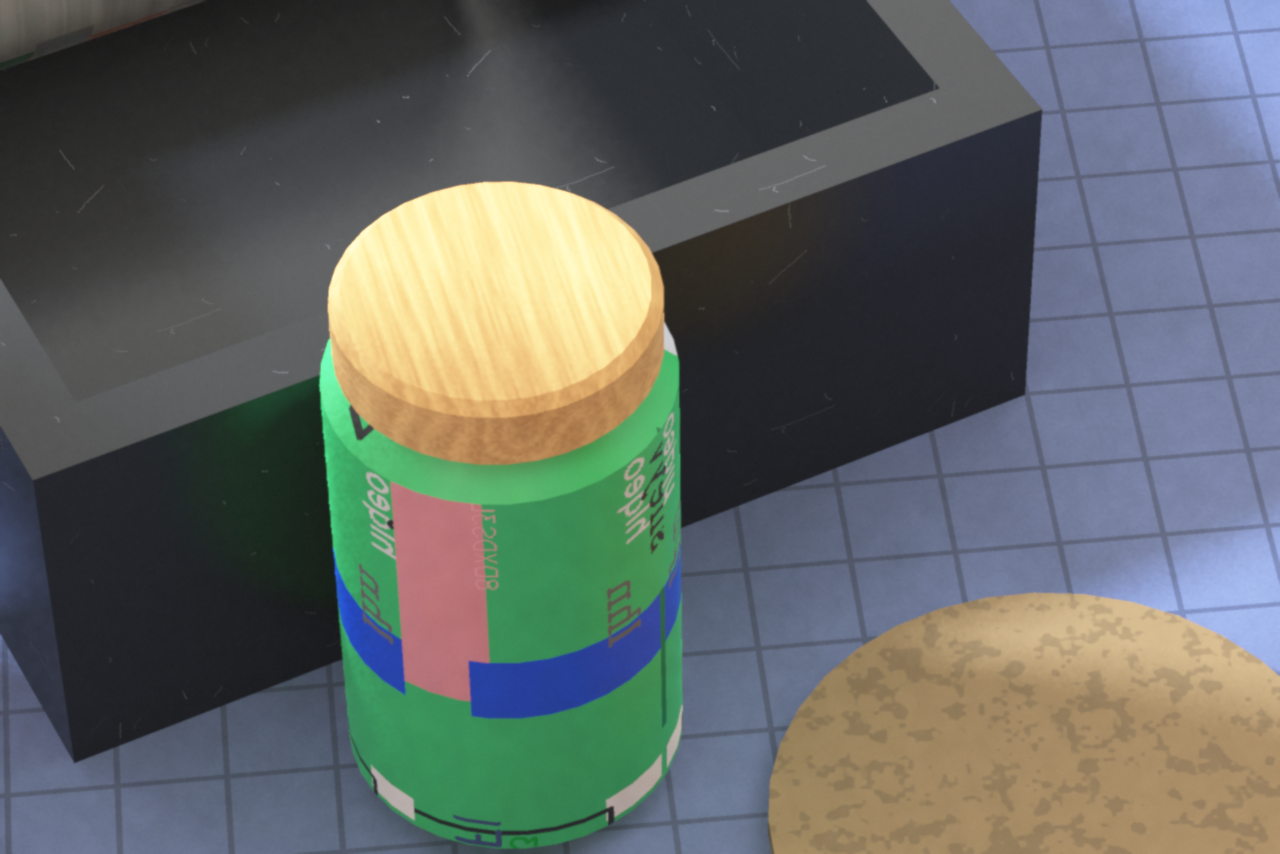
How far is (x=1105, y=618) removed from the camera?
3.036ft

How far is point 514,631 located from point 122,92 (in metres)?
0.230

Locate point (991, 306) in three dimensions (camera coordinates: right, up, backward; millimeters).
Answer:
(67, 23, -949)

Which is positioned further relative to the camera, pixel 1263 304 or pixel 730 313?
pixel 1263 304

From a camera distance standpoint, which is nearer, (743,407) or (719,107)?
(743,407)

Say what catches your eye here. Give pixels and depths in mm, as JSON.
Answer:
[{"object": "jar", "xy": [505, 513], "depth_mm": 824}]

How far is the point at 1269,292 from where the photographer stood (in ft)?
3.249

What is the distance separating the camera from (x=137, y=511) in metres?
0.873

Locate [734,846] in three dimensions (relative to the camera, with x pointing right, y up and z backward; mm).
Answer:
(17, -75, -894)

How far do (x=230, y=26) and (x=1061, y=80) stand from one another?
0.570 ft

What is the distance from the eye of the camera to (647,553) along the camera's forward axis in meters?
0.850

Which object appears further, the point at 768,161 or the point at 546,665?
the point at 768,161

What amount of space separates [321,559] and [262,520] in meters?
0.019

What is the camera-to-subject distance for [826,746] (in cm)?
90.5

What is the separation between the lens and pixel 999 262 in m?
0.941

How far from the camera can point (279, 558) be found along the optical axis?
0.899 m

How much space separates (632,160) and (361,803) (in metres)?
0.173

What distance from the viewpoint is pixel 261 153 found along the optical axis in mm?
1018
